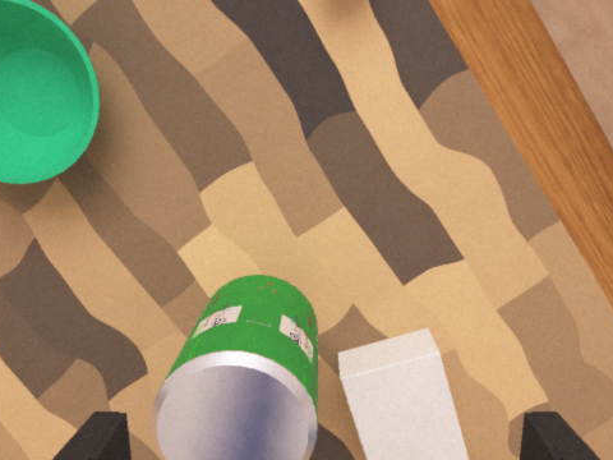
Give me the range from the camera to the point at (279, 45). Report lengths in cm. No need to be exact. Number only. 29
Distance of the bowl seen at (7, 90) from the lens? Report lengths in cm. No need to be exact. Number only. 29
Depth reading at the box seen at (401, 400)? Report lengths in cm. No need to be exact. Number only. 30
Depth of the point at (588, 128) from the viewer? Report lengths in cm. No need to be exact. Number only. 92
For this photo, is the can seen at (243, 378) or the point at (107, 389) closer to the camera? can seen at (243, 378)
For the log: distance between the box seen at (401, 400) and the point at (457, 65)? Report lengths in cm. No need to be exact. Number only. 20
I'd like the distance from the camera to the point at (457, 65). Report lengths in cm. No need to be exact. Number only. 29
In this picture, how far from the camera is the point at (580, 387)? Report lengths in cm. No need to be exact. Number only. 34
